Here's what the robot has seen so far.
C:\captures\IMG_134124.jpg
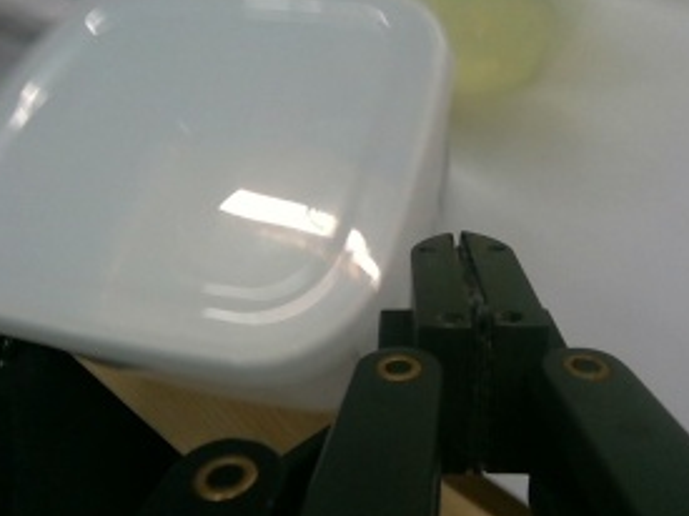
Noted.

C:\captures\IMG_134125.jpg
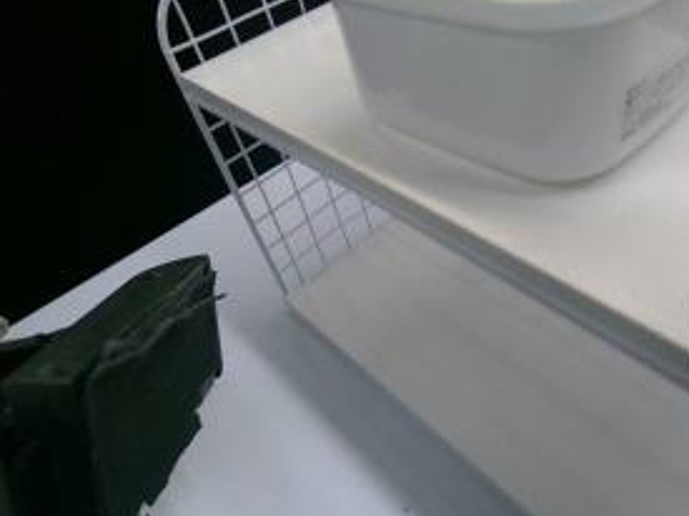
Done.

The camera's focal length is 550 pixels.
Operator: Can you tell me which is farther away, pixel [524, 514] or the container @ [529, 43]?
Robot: Pixel [524, 514] is further.
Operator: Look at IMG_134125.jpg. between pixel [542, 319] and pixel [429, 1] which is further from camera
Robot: The farther one is pixel [542, 319].
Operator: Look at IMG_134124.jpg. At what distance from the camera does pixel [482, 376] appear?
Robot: The depth is 7.8cm.
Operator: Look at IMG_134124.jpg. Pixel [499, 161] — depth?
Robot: 19.7cm, roughly.
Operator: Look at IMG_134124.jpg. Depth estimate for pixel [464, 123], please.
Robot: About 20.9cm from the camera.
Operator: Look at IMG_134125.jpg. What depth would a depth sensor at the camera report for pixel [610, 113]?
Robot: The camera is 14.5cm from pixel [610, 113].
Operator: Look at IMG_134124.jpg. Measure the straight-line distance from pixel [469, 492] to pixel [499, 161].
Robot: Close to 11.4cm.
